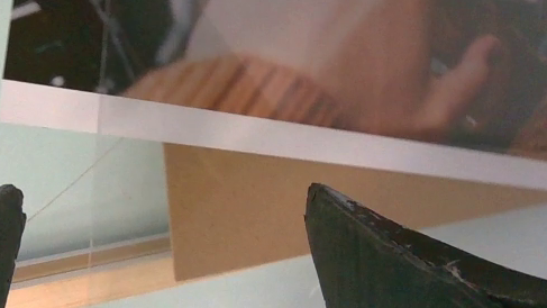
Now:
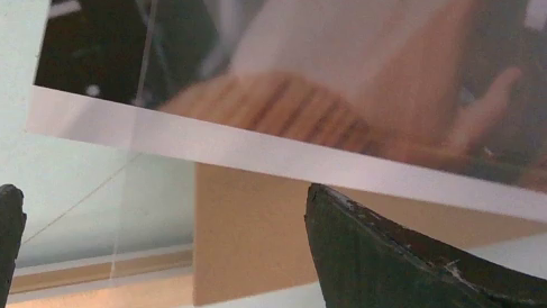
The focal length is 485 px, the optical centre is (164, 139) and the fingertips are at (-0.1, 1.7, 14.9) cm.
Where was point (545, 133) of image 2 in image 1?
[534, 99]
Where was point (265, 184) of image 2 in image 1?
[235, 162]
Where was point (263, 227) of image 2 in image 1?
[238, 203]
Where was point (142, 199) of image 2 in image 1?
[123, 184]
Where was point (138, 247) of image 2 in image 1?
[124, 229]
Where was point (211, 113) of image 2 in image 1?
[172, 96]
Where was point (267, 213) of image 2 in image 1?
[241, 189]
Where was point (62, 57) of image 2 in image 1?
[26, 53]
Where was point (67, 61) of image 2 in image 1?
[32, 56]
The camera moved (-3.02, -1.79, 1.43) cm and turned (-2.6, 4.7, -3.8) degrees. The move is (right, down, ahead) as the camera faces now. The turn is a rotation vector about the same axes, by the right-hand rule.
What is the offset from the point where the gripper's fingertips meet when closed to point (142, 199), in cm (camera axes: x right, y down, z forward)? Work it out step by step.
Match in image 1: (123, 184)
Lens distortion: small
With the camera's turn undone = (123, 184) rotated by (2.6, -4.7, 3.8) degrees = (81, 158)
Shift in x = 81 − 142 = -61 px
Pixels from centre = 81 − 164 = -83 px
Depth = (focal length × move right − pixels from centre × move ahead) / shift = (485 × (-3.02) − (-83) × 1.43) / (-61) = (-1464.7 − (-118.69)) / (-61) = -1346.01 / (-61) = 22.1 cm
Right of the camera = (x − centre x) × depth / focal length = (142 − 164) × 22.1 / 485 = -1.0 cm
Down from the camera = (y − centre y) × depth / focal length = (199 − 139) × 22.1 / 485 = 2.7 cm
Offset = (right, down, depth) − fingertips = (-1.0, 2.7, 22.1) − (-0.1, 1.7, 14.9) = (-0.9, 1.0, 7.2) cm
Between the fingers? no
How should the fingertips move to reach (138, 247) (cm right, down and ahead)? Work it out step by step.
Match in image 1: (124, 229)
Lens distortion: small
With the camera's turn undone = (124, 229) rotated by (2.6, -4.7, 3.8) degrees = (79, 203)
Shift in x = 79 − 138 = -59 px
Pixels from centre = 79 − 164 = -85 px
Depth = (focal length × move right − pixels from centre × move ahead) / shift = (485 × (-3.02) − (-85) × 1.43) / (-59) = (-1464.7 − (-121.55)) / (-59) = -1343.15 / (-59) = 22.8 cm
Right of the camera = (x − centre x) × depth / focal length = (138 − 164) × 22.8 / 485 = -1.2 cm
Down from the camera = (y − centre y) × depth / focal length = (247 − 139) × 22.8 / 485 = 5.1 cm
Offset = (right, down, depth) − fingertips = (-1.2, 5.1, 22.8) − (-0.1, 1.7, 14.9) = (-1.1, 3.4, 7.9) cm
Between the fingers? no
